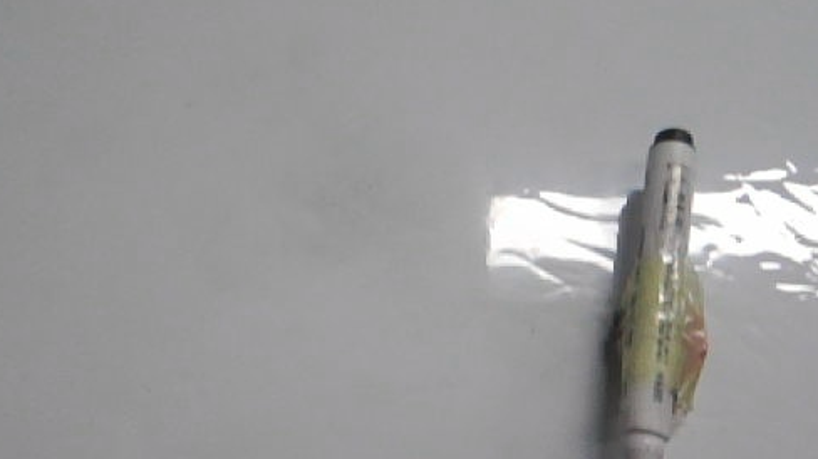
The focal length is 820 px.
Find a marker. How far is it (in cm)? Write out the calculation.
Location: (657, 295)
Edge pixels: (618, 327), (702, 324)
Span in pixels = sqrt((702 - 618)^2 + (327 - 324)^2) = 84 px
Physical span: about 2.6 cm
Distance from the camera = focal length * physical span / span in pixels = 820 * 2.6 / 84 = 25.4 cm
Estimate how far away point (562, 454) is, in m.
0.263
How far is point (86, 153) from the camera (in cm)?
29.0
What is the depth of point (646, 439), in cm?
23.8
